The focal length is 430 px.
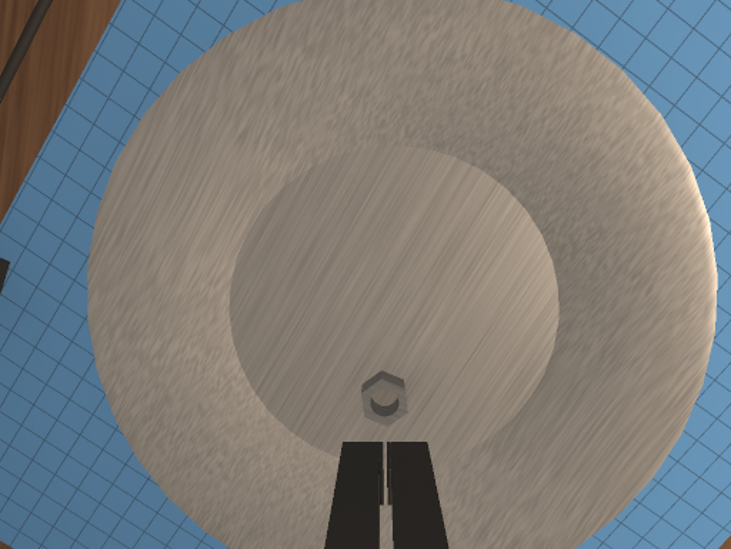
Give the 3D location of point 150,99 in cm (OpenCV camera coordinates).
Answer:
(-7.8, -6.3, 15.5)

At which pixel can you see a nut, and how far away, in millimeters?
(379, 409), 161 millimeters

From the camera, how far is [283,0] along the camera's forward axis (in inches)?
5.82

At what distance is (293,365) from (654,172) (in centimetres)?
14.0

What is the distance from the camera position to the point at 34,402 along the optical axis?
0.576ft

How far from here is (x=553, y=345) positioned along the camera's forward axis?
158 millimetres

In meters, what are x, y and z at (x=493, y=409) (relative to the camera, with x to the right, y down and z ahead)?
(0.049, 0.051, 0.163)

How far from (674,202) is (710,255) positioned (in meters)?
0.021

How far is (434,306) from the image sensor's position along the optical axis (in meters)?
0.158

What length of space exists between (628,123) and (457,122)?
53 mm

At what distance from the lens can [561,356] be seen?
158 mm

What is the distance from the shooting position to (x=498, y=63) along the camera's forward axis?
135 millimetres

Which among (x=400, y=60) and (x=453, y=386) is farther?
(x=453, y=386)

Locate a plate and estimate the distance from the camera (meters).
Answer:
(409, 259), 0.156 meters

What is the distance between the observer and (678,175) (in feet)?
0.444

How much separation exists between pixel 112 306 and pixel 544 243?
0.508 feet

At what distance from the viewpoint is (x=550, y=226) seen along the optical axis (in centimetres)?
15.1
